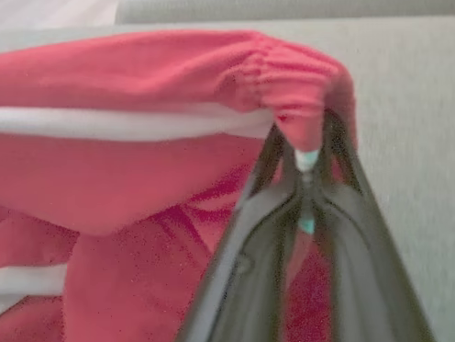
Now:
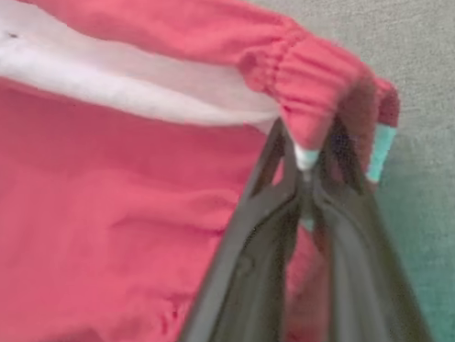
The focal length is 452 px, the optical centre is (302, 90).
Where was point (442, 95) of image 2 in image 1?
[441, 214]
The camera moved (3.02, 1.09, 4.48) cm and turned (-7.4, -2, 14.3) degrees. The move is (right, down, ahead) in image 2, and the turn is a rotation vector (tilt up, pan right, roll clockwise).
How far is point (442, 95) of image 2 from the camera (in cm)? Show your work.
In image 1: (441, 214)
Lens distortion: small
Without the rotation = (441, 214) rotated by (7.4, 2, -14.3) degrees = (474, 115)
Shift in x = 474 - 442 = 32 px
Pixels from centre = 474 - 302 = 172 px
Depth = (focal length * move right - pixels from centre * move ahead) / shift = (452 * 3.02 - 172 * 4.48) / 32 = (1365.04 - 770.56) / 32 = 594.48 / 32 = 18.6 cm
